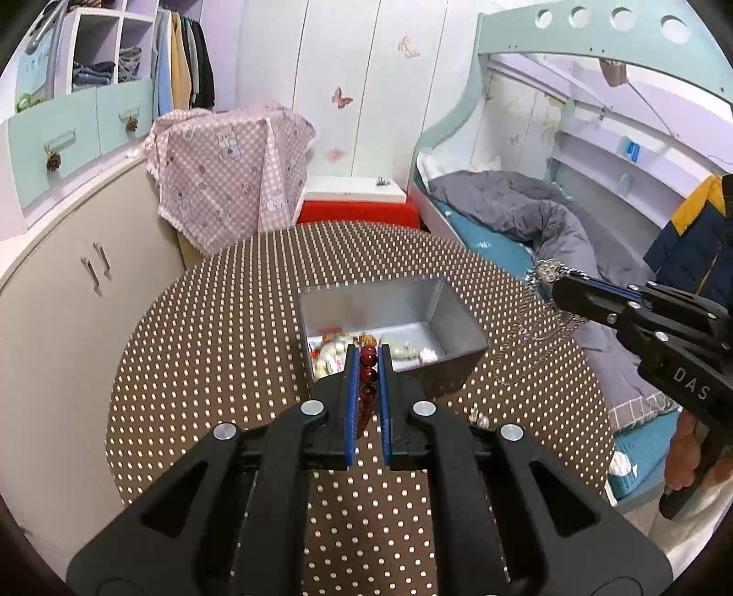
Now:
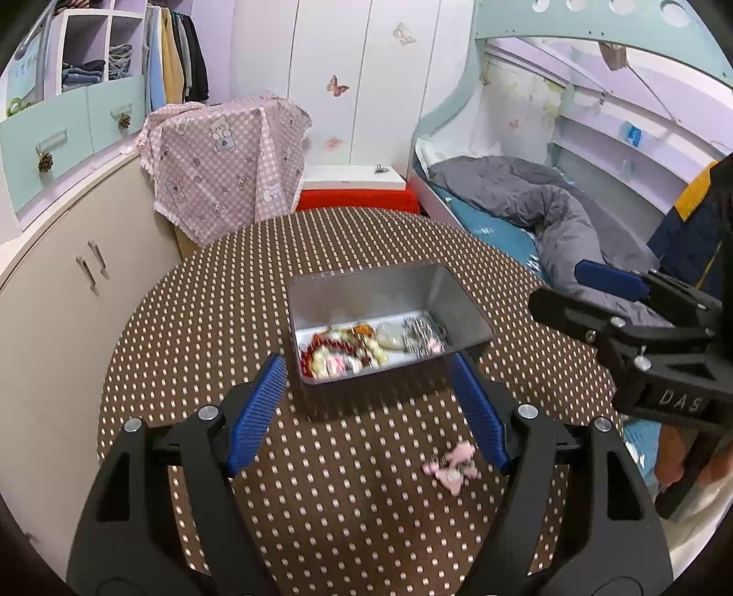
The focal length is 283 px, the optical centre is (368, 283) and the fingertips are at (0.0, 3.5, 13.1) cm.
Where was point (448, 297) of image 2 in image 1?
[446, 310]
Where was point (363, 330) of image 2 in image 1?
[367, 339]
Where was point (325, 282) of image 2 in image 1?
[331, 294]
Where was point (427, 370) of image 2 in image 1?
[422, 376]
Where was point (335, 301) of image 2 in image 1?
[341, 311]
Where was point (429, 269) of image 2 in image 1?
[429, 283]
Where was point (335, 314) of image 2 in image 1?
[340, 323]
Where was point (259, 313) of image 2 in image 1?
[268, 321]
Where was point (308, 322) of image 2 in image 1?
[315, 330]
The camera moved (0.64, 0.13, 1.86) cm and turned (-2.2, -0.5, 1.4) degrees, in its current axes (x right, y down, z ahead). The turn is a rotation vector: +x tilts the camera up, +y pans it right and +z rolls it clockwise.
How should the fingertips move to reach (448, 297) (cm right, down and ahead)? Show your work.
Same point in image 1: (446, 310)
Lens distortion: small
Without the rotation = (446, 310) rotated by (2.2, 0.5, -1.4) degrees = (449, 297)
Shift in x = 449 - 448 = 1 px, too small to triangulate
Depth by eye ≈ 25.2 cm
Right of the camera ≈ 7.3 cm
Down from the camera ≈ 1.2 cm
Offset = (right, down, depth) - fingertips = (7.3, 1.2, 25.2) - (0.0, 3.5, 13.1) = (7.3, -2.3, 12.1) cm
Between the fingers? no
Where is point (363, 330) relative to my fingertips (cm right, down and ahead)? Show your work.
Same point in image 1: (367, 339)
Lens distortion: small
Without the rotation = (367, 339) rotated by (2.2, 0.5, -1.4) degrees = (371, 328)
Shift in x = 371 - 363 = 8 px, too small to triangulate
Depth by eye ≈ 26.2 cm
Right of the camera = (x - centre x) × depth / focal length = (363 - 368) × 26.2 / 283 = -0.5 cm
Down from the camera = (y - centre y) × depth / focal length = (330 - 283) × 26.2 / 283 = 4.4 cm
Offset = (right, down, depth) - fingertips = (-0.5, 4.4, 26.2) - (0.0, 3.5, 13.1) = (-0.5, 0.9, 13.1) cm
Between the fingers? no
